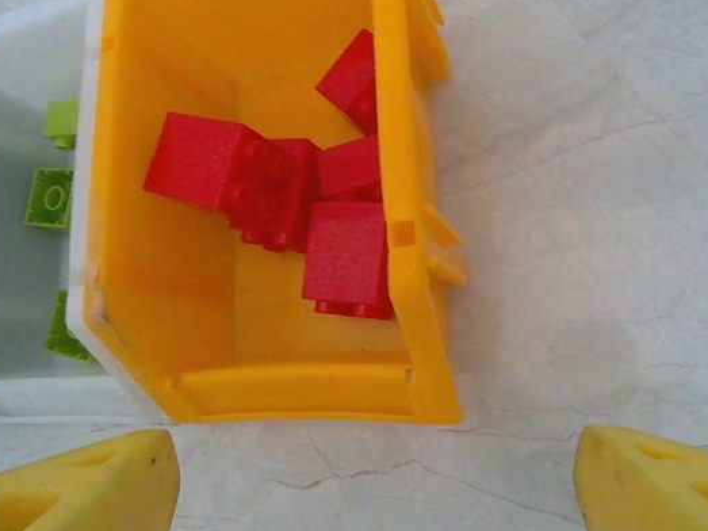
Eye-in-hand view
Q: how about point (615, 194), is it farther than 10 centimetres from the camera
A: Yes.
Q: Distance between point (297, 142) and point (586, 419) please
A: ~15.4 centimetres.
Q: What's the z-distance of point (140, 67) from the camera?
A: ~21.0 centimetres.
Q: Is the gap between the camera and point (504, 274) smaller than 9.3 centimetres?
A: No.
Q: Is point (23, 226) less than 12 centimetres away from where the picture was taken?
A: No.
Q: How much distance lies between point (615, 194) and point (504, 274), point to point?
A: ~5.2 centimetres.
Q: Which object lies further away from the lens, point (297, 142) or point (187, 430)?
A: Point (187, 430).
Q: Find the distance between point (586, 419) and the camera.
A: ~19.4 centimetres.
